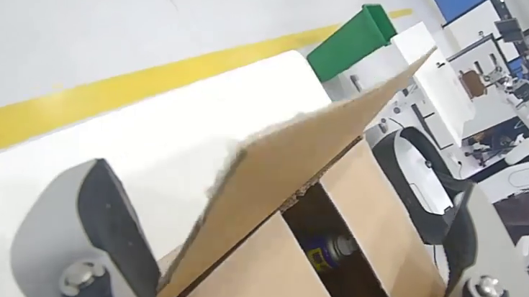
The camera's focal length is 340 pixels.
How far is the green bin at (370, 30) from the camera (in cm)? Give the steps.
Real size ≈ 20.4 cm
Opposite edges: (340, 27), (360, 59)
Size in pixels = √((360 - 340)² + (59 - 27)²) = 38 px
Distance = focal length × real size / size in pixels = 340 × 20.4 / 38 = 182.5 cm
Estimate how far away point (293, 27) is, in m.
2.145
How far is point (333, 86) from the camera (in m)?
2.189
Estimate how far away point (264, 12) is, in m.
1.953
